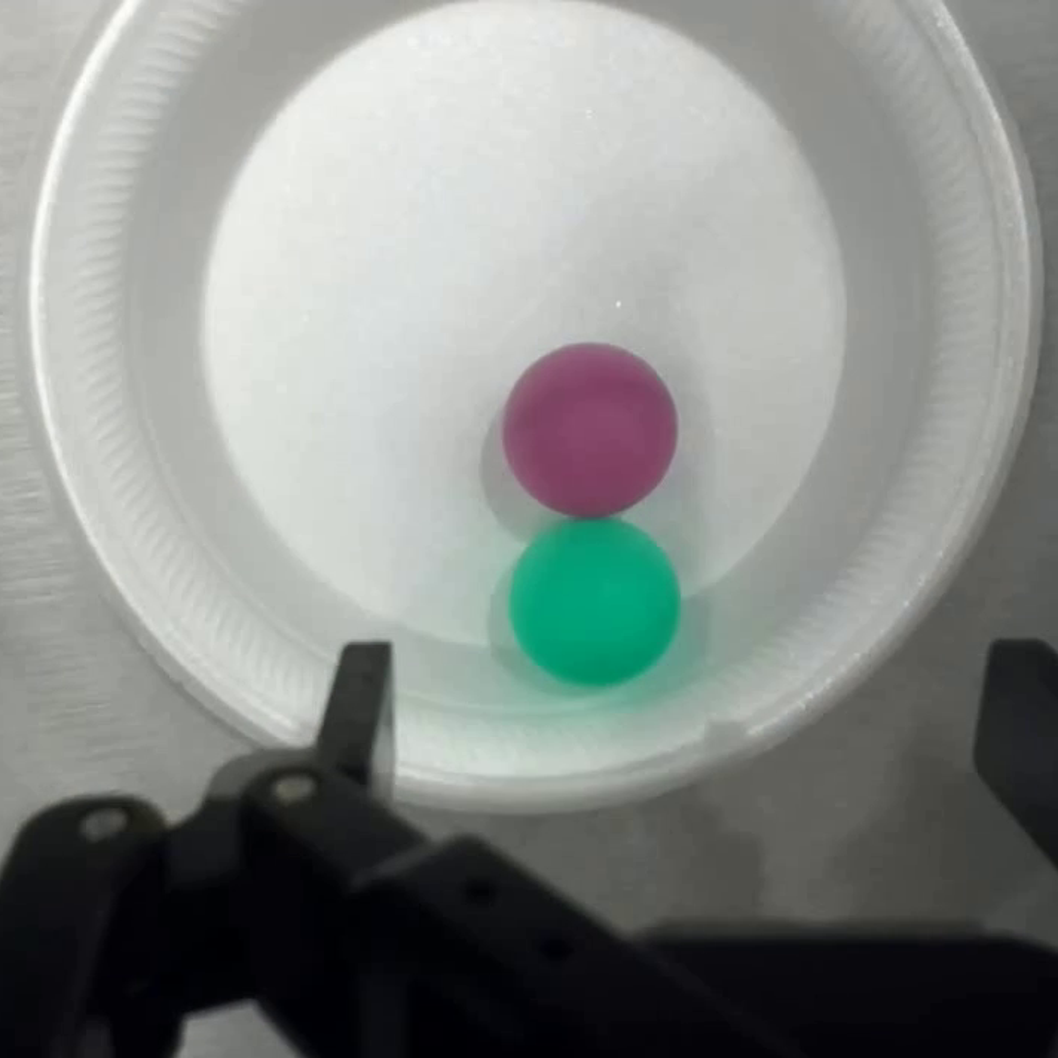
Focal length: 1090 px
Would you mind estimating how wide the green ball at (595, 581) is? No need to be exact. Tell me briefly.
The green ball at (595, 581) has a width of 4 centimetres.

Tell me how wide the purple ball at (589, 433) is. No need to be exact. Tell me briefly.
A grasp on the purple ball at (589, 433) requires a jaw opening of about 4 centimetres.

